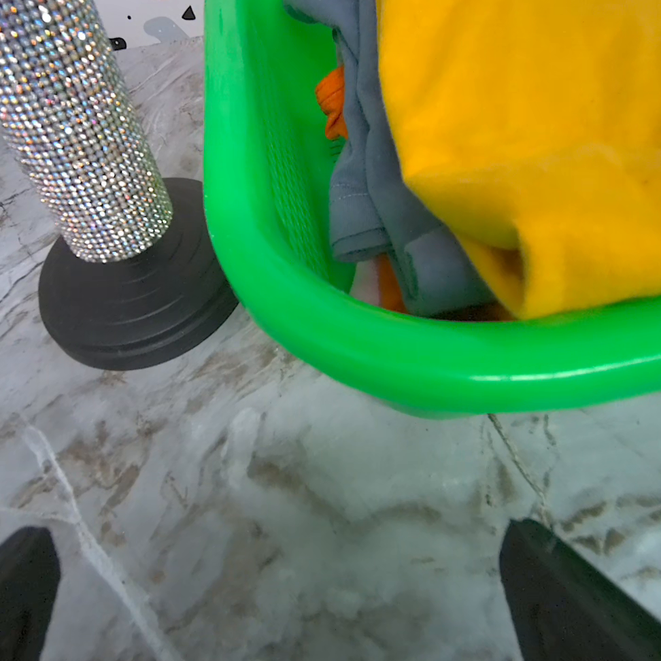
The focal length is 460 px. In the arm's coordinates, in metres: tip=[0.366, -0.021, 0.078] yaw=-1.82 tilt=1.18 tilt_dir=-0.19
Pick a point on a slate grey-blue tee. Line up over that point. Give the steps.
Slate grey-blue tee: pixel (370, 174)
Spot straight below the gripper: (312, 597)
Offset right in the picture ≈ 0.034 m
Offset up in the picture ≈ 0.118 m
Picture right, in the arm's axes = (cos(yaw), sin(yaw)) = (cos(-1.82), sin(-1.82)) = (-0.247, -0.969)
Picture up, in the arm's axes = (-sin(yaw), cos(yaw)) = (0.969, -0.247)
Move = offset right × picture right + offset up × picture up = 0.034 × (-0.247, -0.969) + 0.118 × (0.969, -0.247) = (0.106, -0.062) m
Target = tip + move = (0.366, -0.021) + (0.106, -0.062) = (0.472, -0.083) m
Distance to move = √(0.106² + (-0.062)²) = 0.123 m
Already lined up (within 0.02 m)? 0.123 ≥ 0.02, so no
